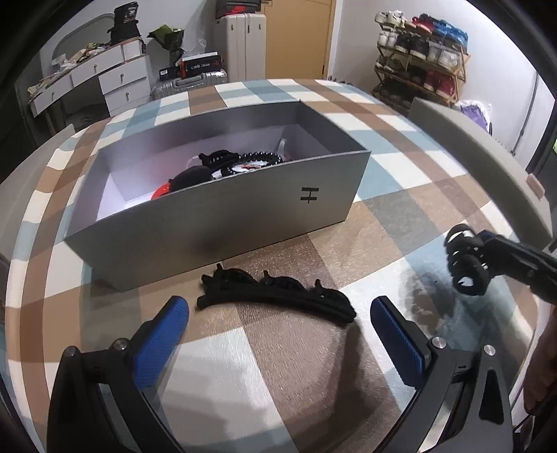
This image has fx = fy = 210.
Measured point to point, the open grey rectangular cardboard box at (244, 216) and the long black toothed hair clip at (275, 296) are 1.9 inches apart.
The open grey rectangular cardboard box at (244, 216) appears at a camera distance of 4.5 inches.
The estimated distance from the spot at pixel (283, 255) to the spot at pixel (321, 98) is 14.3 inches.
The 3D distance between the spot at pixel (299, 304) and the spot at pixel (194, 87) comes to 53.0 inches.
Looking at the long black toothed hair clip at (275, 296) and the spot at pixel (283, 255), the one further back is the spot at pixel (283, 255).
The real-world distance between the spot at pixel (377, 245) and the spot at pixel (319, 151) is approximately 3.5 inches.
The spot at pixel (321, 98) has a depth from the camera of 13.9 inches.
